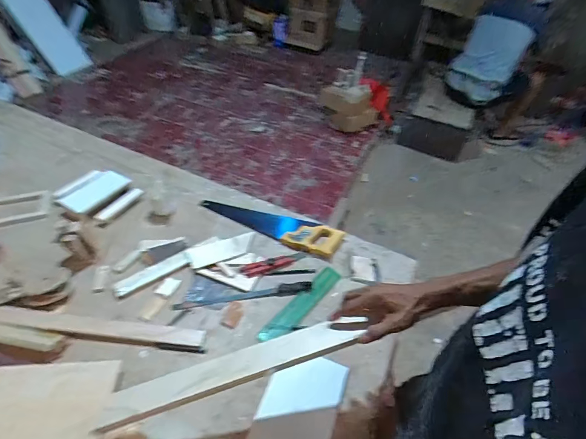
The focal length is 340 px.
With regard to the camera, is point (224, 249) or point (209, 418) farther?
point (224, 249)

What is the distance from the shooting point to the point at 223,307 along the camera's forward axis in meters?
0.76

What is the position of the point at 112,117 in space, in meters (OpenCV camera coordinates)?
(-1.283, -0.724, 2.441)

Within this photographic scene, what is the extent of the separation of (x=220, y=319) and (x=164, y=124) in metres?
2.03

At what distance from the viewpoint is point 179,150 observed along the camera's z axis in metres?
2.14

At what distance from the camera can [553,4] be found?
2013mm

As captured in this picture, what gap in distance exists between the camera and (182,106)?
2.52 m

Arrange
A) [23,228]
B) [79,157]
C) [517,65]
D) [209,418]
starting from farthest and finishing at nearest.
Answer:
[517,65], [79,157], [23,228], [209,418]

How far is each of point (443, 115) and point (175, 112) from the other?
1850 mm

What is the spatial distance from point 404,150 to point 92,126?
86.42 inches

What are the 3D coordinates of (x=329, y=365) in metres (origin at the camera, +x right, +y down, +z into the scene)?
(0.071, 0.287, 0.674)

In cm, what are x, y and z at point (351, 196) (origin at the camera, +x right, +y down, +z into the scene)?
(34.3, -13.7, 201.6)

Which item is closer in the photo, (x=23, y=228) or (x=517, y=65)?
(x=23, y=228)

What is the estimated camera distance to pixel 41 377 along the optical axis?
605 mm

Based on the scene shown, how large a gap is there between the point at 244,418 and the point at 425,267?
57.48 inches

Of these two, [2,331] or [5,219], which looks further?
[5,219]

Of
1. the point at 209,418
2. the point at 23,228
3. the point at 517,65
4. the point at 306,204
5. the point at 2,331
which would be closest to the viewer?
the point at 209,418

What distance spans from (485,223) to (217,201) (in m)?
1.63

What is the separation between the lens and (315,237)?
35.24 inches

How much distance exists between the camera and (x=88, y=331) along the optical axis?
686mm

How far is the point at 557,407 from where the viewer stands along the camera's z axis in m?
0.22

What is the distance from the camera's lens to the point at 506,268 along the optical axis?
482mm

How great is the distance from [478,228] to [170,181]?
5.466ft
